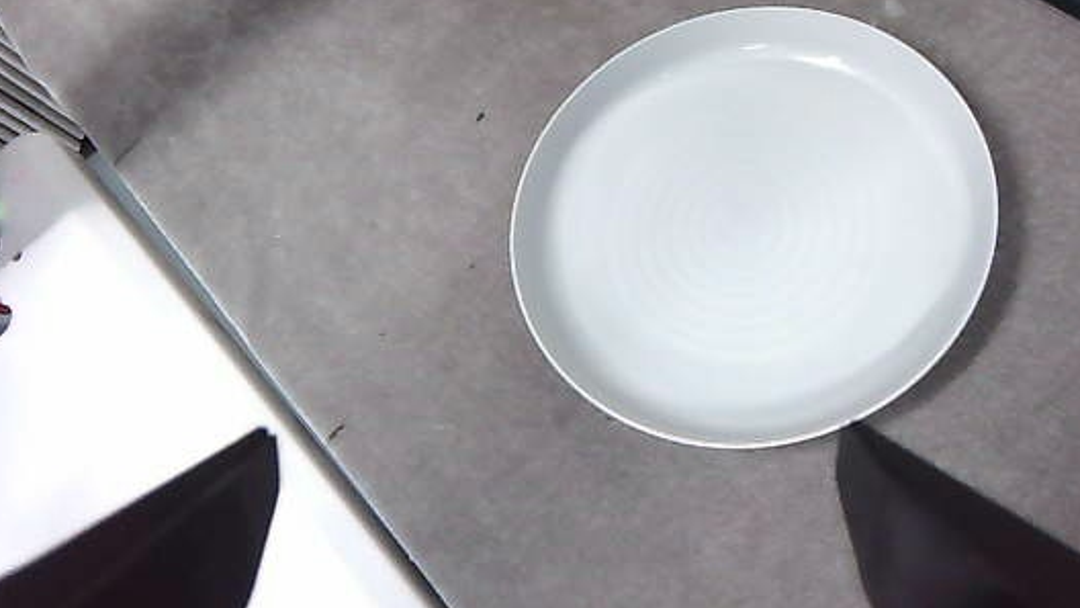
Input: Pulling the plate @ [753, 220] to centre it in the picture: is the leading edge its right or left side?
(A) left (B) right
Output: A
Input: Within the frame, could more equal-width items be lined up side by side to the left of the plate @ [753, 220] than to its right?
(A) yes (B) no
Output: A
